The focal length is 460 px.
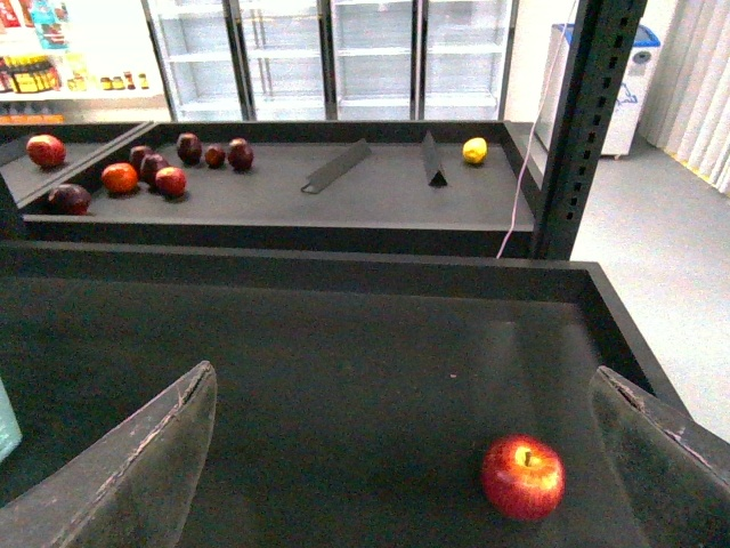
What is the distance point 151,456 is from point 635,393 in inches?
3.51

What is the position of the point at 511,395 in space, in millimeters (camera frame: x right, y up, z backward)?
(200, -159, -620)

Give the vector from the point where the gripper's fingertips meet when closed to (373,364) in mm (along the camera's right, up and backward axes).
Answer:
(4, -104, -575)

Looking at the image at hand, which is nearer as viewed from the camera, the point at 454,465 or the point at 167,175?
the point at 454,465

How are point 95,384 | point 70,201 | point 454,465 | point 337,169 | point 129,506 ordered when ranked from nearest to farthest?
1. point 129,506
2. point 454,465
3. point 95,384
4. point 70,201
5. point 337,169

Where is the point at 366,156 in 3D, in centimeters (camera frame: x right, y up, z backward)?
(0.5, 38.8, -144.1)

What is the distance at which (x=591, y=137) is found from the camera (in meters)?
0.664

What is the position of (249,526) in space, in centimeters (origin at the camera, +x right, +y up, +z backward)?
(-12.2, -26.0, -47.4)

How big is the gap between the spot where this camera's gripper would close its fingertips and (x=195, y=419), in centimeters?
4.3

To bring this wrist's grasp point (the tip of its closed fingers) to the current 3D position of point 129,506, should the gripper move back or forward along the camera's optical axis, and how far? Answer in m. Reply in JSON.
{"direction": "back", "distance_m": 0.031}

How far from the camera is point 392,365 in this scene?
67.2cm

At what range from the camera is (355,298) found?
815mm

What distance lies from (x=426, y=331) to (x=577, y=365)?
230mm

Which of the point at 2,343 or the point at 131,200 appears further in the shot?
the point at 131,200

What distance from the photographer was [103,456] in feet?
0.232

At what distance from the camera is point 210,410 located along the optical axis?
0.097m

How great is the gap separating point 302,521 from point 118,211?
0.958 metres

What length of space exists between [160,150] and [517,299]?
50.75 inches

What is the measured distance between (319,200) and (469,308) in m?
0.542

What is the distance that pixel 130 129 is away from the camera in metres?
1.609

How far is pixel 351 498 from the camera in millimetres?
499

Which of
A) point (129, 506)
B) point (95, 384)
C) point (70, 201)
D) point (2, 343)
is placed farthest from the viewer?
point (70, 201)

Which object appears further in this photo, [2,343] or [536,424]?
[2,343]

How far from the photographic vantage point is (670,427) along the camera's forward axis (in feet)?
0.257

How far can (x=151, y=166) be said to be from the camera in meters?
1.246

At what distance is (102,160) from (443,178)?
0.962 metres

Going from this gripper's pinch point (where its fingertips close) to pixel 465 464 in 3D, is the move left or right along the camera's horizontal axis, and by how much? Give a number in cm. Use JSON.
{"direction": "right", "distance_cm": 11.0}
